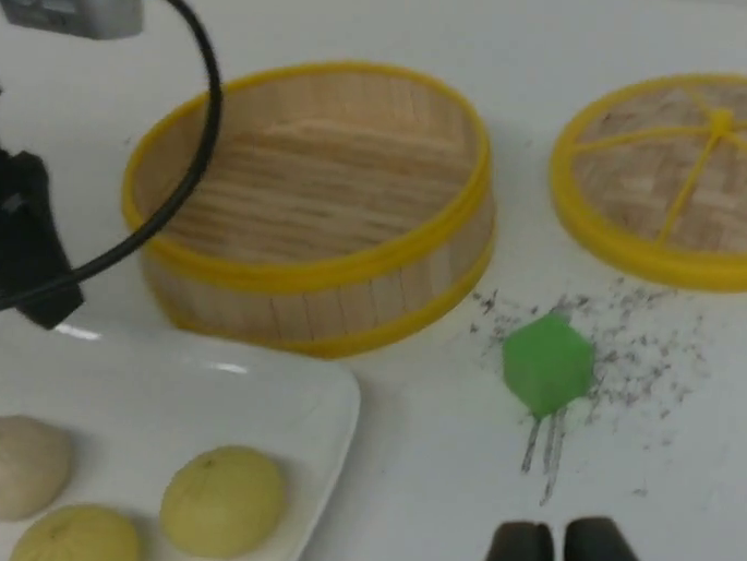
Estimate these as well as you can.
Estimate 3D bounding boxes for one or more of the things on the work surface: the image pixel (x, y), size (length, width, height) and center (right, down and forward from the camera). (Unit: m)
green block: [549, 365], [0.038, 0.035, 0.036], [0.093, 0.048, 0.520] m

